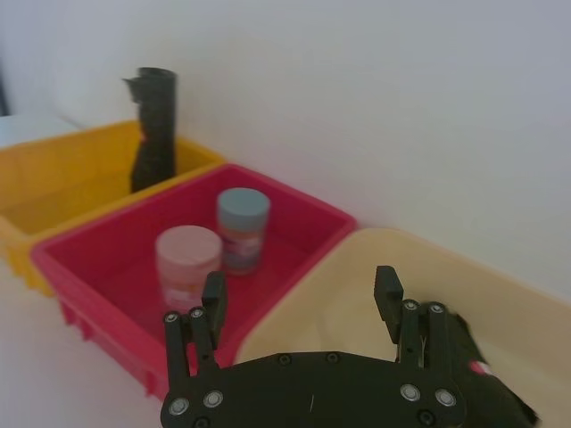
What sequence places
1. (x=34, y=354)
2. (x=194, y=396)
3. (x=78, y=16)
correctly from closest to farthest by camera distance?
(x=194, y=396), (x=34, y=354), (x=78, y=16)

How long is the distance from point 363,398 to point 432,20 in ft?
0.931

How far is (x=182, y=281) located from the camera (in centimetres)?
26.2

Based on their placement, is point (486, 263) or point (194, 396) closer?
point (194, 396)

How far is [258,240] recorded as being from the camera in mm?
344

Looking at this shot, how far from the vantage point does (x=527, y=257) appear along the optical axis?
0.301 meters

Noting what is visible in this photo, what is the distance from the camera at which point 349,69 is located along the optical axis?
325 millimetres

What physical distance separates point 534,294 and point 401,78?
217 millimetres

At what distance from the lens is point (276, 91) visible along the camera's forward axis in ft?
1.235

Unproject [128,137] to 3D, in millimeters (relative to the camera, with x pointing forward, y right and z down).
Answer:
(488, -221, -106)

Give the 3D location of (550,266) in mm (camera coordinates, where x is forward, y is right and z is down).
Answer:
(294, 223, 45)

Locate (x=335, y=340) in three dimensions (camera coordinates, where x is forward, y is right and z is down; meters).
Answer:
(0.313, 0.044, 0.113)

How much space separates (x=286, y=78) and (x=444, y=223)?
0.704ft

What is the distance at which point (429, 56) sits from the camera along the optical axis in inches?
11.20

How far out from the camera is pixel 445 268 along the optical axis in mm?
328

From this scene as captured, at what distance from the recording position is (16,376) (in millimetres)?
250

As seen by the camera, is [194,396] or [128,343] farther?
[128,343]

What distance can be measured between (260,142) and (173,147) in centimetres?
10.4

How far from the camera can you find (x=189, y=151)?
1.499ft

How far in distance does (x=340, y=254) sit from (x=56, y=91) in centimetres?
60.1

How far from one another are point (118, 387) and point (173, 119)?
10.77 inches

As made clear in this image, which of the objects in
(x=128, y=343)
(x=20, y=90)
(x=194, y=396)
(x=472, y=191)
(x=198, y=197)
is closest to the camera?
(x=194, y=396)

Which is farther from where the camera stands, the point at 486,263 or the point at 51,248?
the point at 486,263
